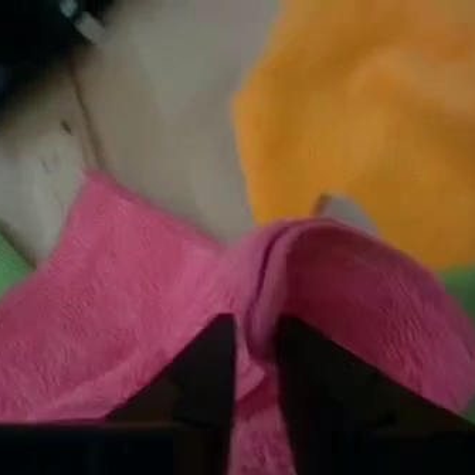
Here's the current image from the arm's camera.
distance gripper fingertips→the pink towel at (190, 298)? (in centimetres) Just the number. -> 7.7
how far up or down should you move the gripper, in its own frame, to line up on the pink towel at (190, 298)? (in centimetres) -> down: 2.2
